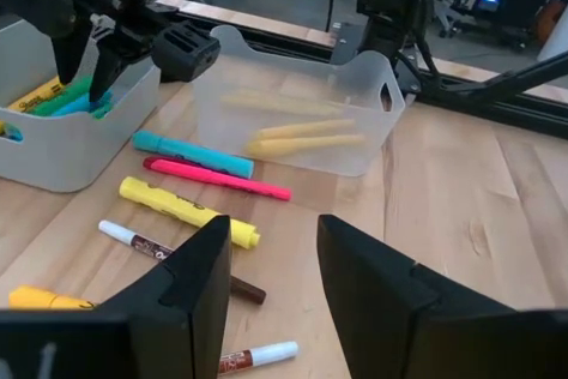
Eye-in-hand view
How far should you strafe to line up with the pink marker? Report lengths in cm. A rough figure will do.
3 cm left.

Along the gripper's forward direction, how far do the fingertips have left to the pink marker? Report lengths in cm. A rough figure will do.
Roughly 23 cm.

